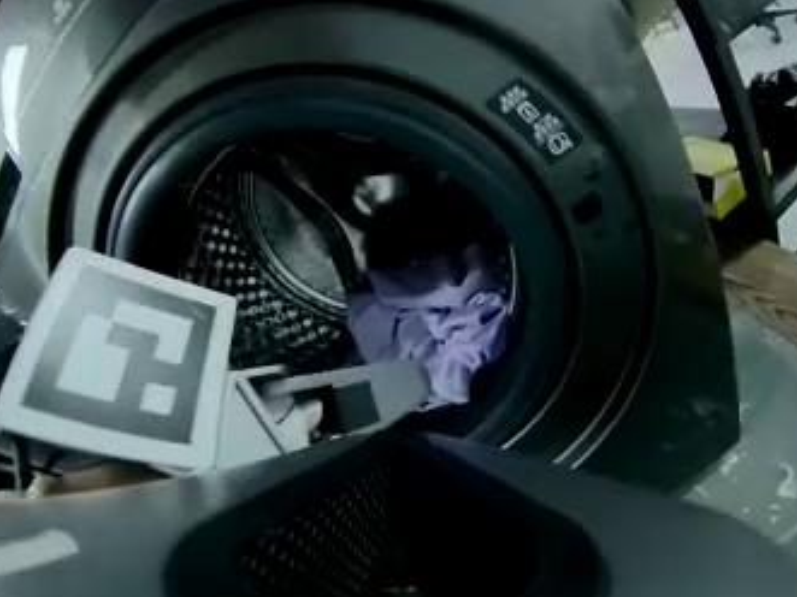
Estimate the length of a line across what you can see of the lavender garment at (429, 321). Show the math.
Real size ≈ 15.1 cm
Endpoints: (416, 262), (447, 403)
Size in the image = sqrt((447 - 416)^2 + (403 - 262)^2) = 144 px
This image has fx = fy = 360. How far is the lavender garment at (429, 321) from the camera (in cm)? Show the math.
Distance = focal length * real size / size in the image = 360 * 15.1 / 144 = 37.8 cm
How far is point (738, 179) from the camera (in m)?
0.561
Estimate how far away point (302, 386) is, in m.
0.147
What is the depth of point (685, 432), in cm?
30.1
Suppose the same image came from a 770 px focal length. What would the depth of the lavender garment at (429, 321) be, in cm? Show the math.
Distance = focal length * real size / size in the image = 770 * 15.1 / 144 = 80.7 cm
